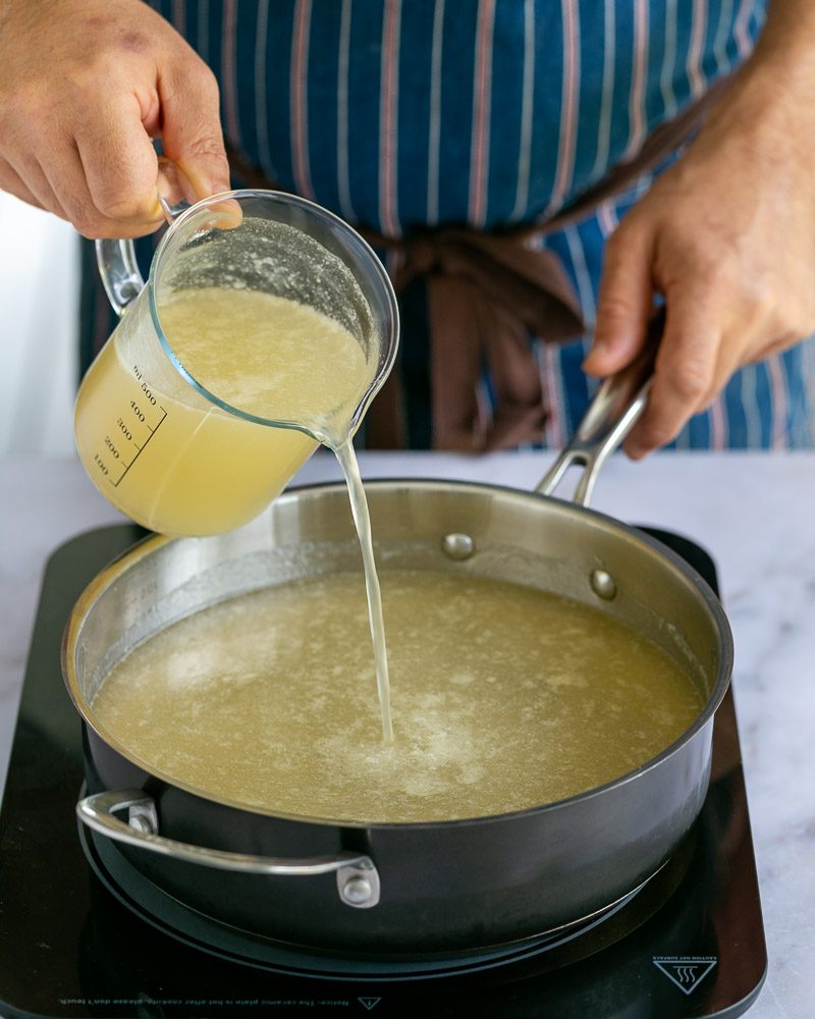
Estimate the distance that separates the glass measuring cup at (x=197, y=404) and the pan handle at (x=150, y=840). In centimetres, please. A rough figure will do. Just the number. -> 17
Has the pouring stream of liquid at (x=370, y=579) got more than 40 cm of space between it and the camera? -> Yes
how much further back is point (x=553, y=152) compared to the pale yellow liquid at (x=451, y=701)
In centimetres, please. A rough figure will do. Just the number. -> 27
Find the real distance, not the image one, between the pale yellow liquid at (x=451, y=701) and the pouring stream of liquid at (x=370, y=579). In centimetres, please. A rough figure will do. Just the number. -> 7
